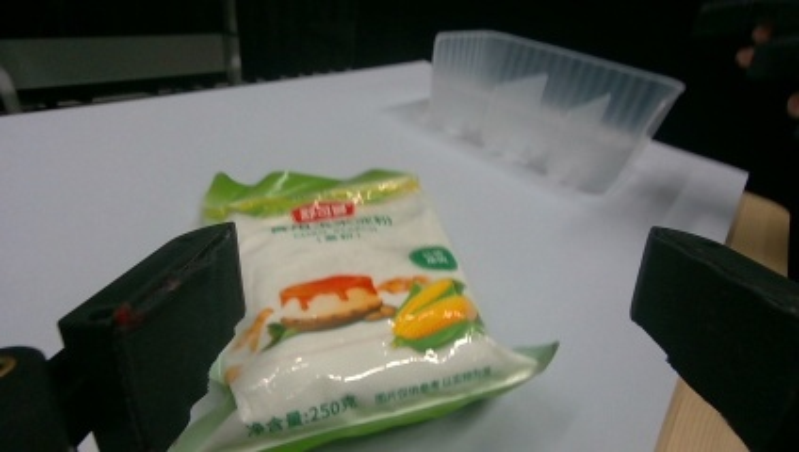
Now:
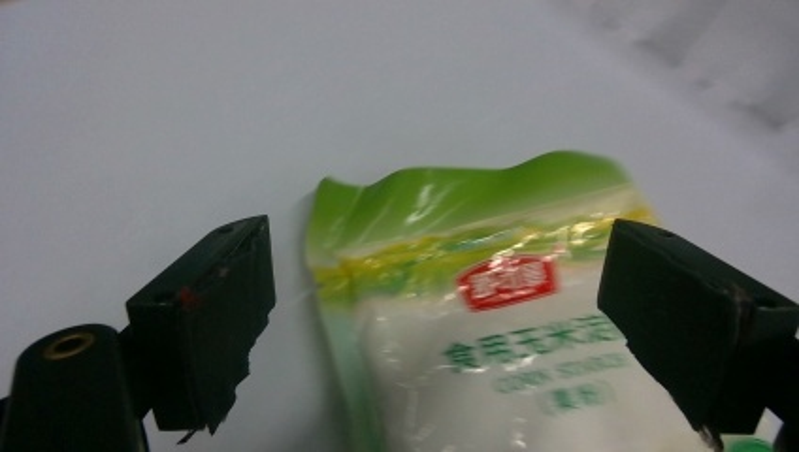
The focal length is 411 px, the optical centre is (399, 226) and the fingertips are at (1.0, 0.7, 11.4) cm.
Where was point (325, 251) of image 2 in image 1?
[216, 203]
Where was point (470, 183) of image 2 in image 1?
[313, 180]
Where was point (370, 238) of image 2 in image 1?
[245, 197]
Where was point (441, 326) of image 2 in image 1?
[276, 226]
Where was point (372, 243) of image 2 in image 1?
[245, 199]
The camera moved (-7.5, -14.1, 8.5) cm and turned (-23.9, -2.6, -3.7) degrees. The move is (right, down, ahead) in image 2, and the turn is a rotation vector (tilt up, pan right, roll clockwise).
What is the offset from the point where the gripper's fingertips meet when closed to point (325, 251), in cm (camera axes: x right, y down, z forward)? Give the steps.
In image 1: (216, 203)
Lens distortion: small
Corrected for the turn = (216, 203) rotated by (23.9, 2.6, 3.7) degrees = (225, 5)
Shift in y = 5 - 251 = -246 px
Pixels from centre = 5 - 226 = -221 px
Depth = (focal length × move down - pixels from centre × move ahead) / shift = (411 × (-14.1) - (-221) × 8.5) / (-246) = (-5795.1 - (-1878.5)) / (-246) = -3916.6 / (-246) = 15.9 cm
Right of the camera = (x - centre x) × depth / focal length = (325 - 399) × 15.9 / 411 = -2.9 cm
Down from the camera = (y - centre y) × depth / focal length = (251 - 226) × 15.9 / 411 = 1.0 cm
Offset = (right, down, depth) - fingertips = (-2.9, 1.0, 15.9) - (1.0, 0.7, 11.4) = (-3.9, 0.3, 4.5) cm
Between the fingers? no
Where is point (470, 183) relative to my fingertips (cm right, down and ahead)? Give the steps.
In image 1: (313, 180)
Lens distortion: small
Corrected for the turn = (313, 180) rotated by (23.9, 2.6, 3.7) degrees = (331, -19)
Shift in y = -19 - 183 = -202 px
Pixels from centre = -19 - 226 = -245 px
Depth = (focal length × move down - pixels from centre × move ahead) / shift = (411 × (-14.1) - (-245) × 8.5) / (-202) = (-5795.1 - (-2082.5)) / (-202) = -3712.6 / (-202) = 18.4 cm
Right of the camera = (x - centre x) × depth / focal length = (470 - 399) × 18.4 / 411 = 3.2 cm
Down from the camera = (y - centre y) × depth / focal length = (183 - 226) × 18.4 / 411 = -1.9 cm
Offset = (right, down, depth) - fingertips = (3.2, -1.9, 18.4) - (1.0, 0.7, 11.4) = (2.2, -2.6, 7.0) cm
Between the fingers? no
